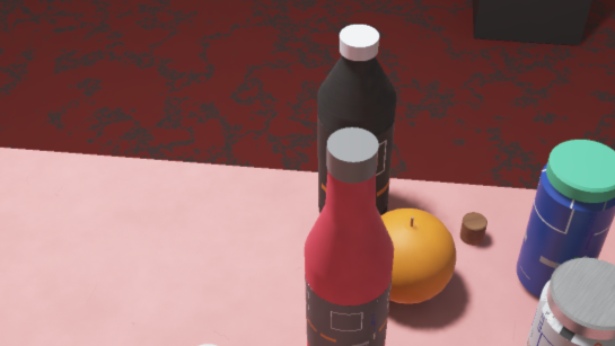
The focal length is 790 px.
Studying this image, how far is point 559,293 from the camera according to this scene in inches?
21.17

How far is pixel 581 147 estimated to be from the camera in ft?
1.942

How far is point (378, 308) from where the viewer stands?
530 millimetres

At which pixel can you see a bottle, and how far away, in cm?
(348,271), 49.5 cm

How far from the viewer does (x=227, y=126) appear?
1.898 metres

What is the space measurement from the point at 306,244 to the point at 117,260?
244 mm

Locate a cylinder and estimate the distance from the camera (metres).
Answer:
(473, 228), 0.687 metres

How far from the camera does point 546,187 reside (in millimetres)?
587

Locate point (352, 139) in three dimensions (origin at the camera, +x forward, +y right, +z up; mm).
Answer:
(460, 26, 20)

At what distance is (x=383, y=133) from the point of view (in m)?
0.641

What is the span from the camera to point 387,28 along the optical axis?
2190mm

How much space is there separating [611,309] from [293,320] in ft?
0.825

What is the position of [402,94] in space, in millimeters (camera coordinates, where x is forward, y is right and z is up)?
(1980, 239, 199)

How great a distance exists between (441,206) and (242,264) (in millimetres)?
196

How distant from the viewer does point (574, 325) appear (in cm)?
52.5
